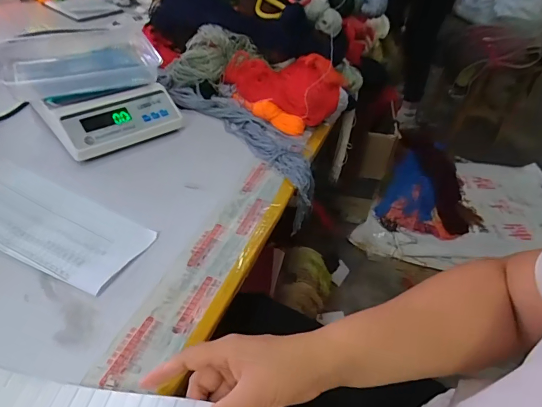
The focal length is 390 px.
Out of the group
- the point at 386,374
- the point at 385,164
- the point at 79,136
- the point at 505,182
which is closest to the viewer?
the point at 386,374

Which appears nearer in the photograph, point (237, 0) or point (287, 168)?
point (287, 168)

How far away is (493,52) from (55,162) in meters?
1.628

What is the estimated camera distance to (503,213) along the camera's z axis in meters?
1.470

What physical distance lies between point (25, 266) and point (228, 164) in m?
0.311

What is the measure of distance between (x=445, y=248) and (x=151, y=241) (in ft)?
3.686

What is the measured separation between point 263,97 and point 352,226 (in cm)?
79.9

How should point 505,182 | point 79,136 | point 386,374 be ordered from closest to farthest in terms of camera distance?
1. point 386,374
2. point 79,136
3. point 505,182

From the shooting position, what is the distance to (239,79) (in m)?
0.754

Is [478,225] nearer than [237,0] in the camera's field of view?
No

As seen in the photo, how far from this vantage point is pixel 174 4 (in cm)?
82.3

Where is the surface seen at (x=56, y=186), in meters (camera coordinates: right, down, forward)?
(-0.309, -0.024, 0.554)

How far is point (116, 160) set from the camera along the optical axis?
59.7 cm

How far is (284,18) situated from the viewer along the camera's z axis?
734 millimetres

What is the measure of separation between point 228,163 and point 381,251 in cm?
84.7

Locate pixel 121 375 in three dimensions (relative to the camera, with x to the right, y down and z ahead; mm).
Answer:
(-146, 168, 377)

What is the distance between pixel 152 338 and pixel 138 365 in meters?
0.030

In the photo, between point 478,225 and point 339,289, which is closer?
point 339,289

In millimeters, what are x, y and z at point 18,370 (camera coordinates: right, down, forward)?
(-242, 161, 370)

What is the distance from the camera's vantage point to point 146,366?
1.260 feet

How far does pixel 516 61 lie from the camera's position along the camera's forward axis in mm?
1557

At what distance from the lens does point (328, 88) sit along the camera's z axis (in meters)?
0.694

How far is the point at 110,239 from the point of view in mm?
492
